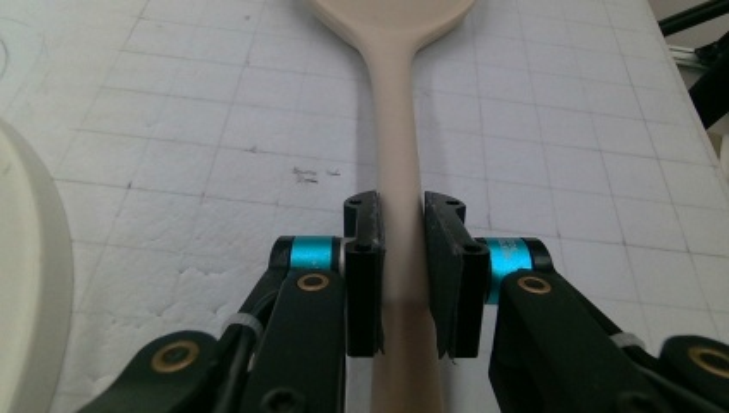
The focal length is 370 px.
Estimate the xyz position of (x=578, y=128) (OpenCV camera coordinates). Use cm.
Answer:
(8.7, -3.2, 15.1)

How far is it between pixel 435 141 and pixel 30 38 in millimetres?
160

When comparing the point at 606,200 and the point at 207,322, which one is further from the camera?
the point at 606,200

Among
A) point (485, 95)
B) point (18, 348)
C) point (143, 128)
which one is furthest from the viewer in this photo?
point (485, 95)

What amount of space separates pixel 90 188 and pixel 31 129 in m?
0.033

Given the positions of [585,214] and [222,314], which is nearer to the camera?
[222,314]

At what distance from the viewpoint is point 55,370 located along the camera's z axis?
0.093 m

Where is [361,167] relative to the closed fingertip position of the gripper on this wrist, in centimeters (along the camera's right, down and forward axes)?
(-1.1, -2.1, 1.8)

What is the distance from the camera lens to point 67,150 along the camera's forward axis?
0.405 feet

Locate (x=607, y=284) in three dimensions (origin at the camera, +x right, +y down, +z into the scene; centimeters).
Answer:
(8.0, 2.6, 12.1)

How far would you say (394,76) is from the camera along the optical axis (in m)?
0.134

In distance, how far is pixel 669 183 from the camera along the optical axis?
14.3cm

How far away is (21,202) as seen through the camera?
0.336 ft

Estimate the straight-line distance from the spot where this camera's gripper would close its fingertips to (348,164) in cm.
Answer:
3.3

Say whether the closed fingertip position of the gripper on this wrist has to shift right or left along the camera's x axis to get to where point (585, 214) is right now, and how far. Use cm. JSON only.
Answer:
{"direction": "right", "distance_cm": 6.9}

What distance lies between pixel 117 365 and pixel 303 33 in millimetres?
136

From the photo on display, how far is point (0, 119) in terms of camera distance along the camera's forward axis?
12.3cm

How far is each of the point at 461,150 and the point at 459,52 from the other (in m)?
0.053

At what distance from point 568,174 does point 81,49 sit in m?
0.192

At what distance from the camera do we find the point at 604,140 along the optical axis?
149 mm

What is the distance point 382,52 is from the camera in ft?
0.461

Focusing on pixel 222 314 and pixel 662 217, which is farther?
pixel 662 217

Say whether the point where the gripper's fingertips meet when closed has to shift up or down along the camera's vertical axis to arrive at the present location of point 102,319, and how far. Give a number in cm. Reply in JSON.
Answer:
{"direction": "down", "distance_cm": 2.4}

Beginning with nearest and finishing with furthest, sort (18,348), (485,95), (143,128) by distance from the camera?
(18,348) → (143,128) → (485,95)

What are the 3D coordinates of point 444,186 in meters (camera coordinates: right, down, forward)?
(0.028, -0.007, 0.132)

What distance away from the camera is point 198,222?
0.383 feet
